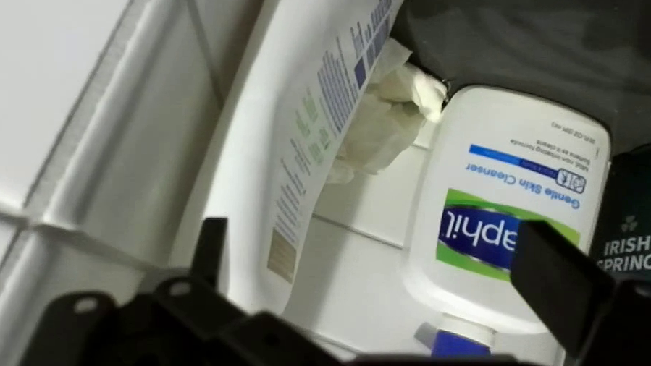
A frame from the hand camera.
What's the as-the-crow-flies distance from the white bottle located at 289,132 to the surface at 1,148?
A. 0.21 meters
B. 0.11 meters
B.
which one is more distant the white bottle located at 289,132 or the surface at 538,200
A. the white bottle located at 289,132
B. the surface at 538,200
B.
Looking at this photo, what's the depth of the surface at 303,103?
A. 0.29 meters
B. 0.21 meters
C. 0.41 meters
B.
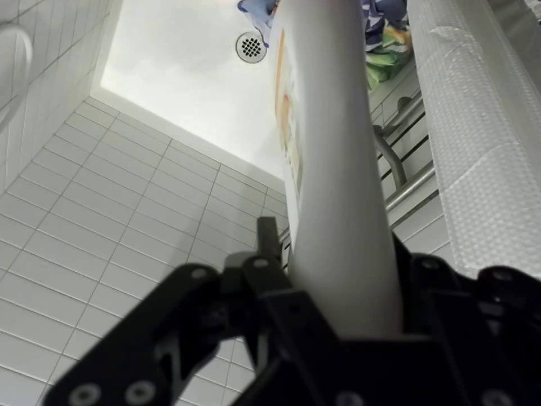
What's the as-the-crow-flies distance from the surface at 169,106 to the shower floor located at 185,61?
A. 1.09 meters
B. 0.50 meters
C. 0.23 meters
C.
which one is more distant the surface at 160,98 or the surface at 132,283
A. the surface at 132,283
B. the surface at 160,98
B.
Looking at this photo, what's the depth of the drain located at 251,47?
A. 1.55 meters
B. 0.94 meters
A.
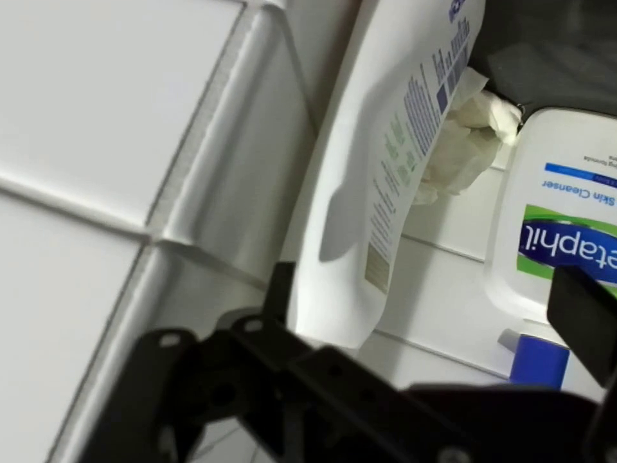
What's the as-the-crow-flies distance from the white bottle located at 370,193 to the surface at 448,81?
A. 0.06 meters
B. 0.09 meters
B.
which one is more distant the Cetaphil pump bottle located at 587,193 or the white bottle located at 370,193
A. the Cetaphil pump bottle
B. the white bottle
A.
Looking at this photo, what's the depth of the surface at 403,111?
A. 0.21 meters
B. 0.34 meters
C. 0.12 meters
A.
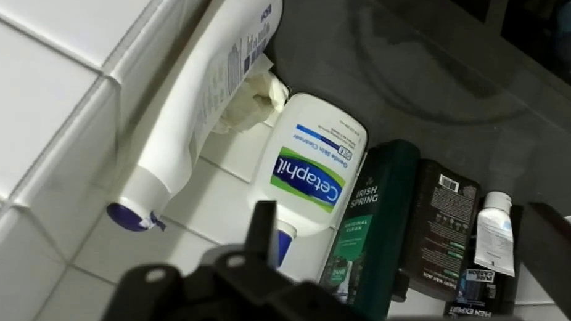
What's the as-the-crow-flies distance from the brown bottle located at 443,227 to the white Cetaphil bottle located at 310,159?
A. 0.16 meters
B. 0.09 meters
A.
which one is more distant the surface at 97,93 or the brown bottle located at 443,227
A. the brown bottle located at 443,227
B. the surface at 97,93
A.
Looking at this photo, what's the depth of the white Cetaphil bottle located at 310,159?
A. 0.25 meters
B. 0.44 meters
B.
